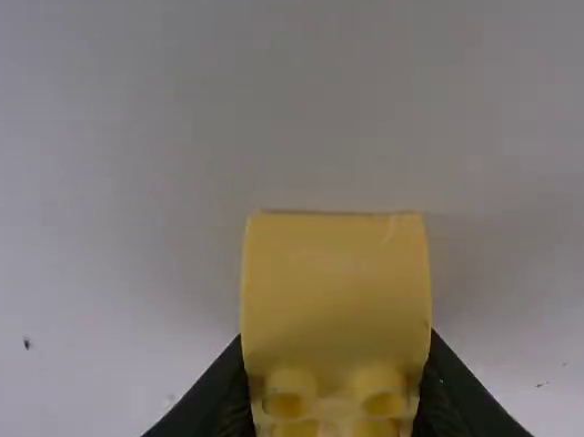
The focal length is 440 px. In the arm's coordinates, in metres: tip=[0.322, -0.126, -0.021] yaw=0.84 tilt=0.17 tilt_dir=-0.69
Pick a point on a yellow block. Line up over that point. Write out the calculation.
Yellow block: pixel (335, 292)
Spot straight below the gripper: (335, 352)
Error right in the image ≈ 0.000 m
Error up in the image ≈ 0.028 m
Image right, in the arm's axes = (cos(yaw), sin(yaw)) = (cos(0.84), sin(0.84)) = (0.667, 0.745)
Image up, in the arm's axes = (-sin(yaw), cos(yaw)) = (-0.745, 0.667)
Move = error right × image right + error up × image up = 0.000 × (0.667, 0.745) + 0.028 × (-0.745, 0.667) = (-0.021, 0.019) m
Target = tip + move = (0.322, -0.126) + (-0.021, 0.019) = (0.301, -0.107) m
Distance to move = √((-0.021)² + 0.019²) = 0.028 m
Already lined up (within 0.02 m)? 0.028 ≥ 0.02, so no
